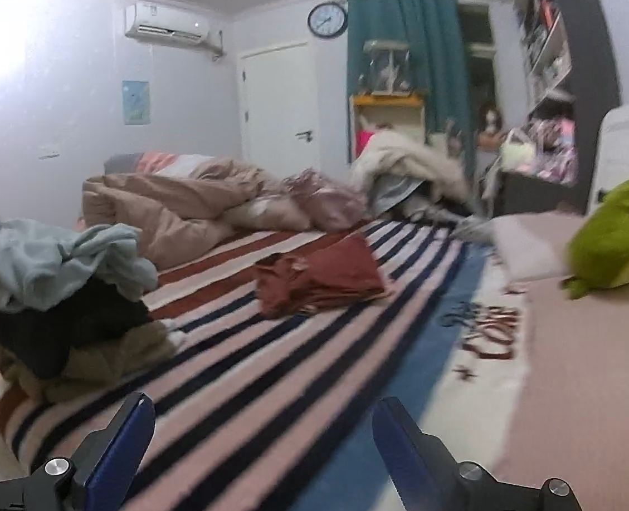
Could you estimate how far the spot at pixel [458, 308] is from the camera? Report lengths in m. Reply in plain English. The depth is 0.65 m.
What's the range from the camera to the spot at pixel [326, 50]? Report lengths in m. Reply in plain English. 2.91 m, roughly.
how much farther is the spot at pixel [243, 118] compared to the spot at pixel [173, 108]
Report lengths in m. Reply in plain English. Depth difference is 0.76 m.
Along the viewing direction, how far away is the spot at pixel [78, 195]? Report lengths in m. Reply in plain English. Somewhere near 2.04 m.
